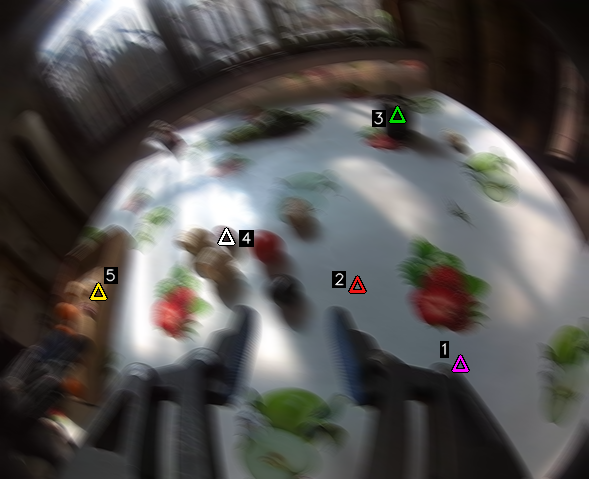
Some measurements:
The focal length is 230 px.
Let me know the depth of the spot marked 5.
23.1 cm.
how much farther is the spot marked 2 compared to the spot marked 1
6.5 cm.
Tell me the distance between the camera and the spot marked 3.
26.0 cm.
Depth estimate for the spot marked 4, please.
23.9 cm.
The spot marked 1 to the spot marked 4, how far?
25.2 cm.
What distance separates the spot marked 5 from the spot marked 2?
33.4 cm.
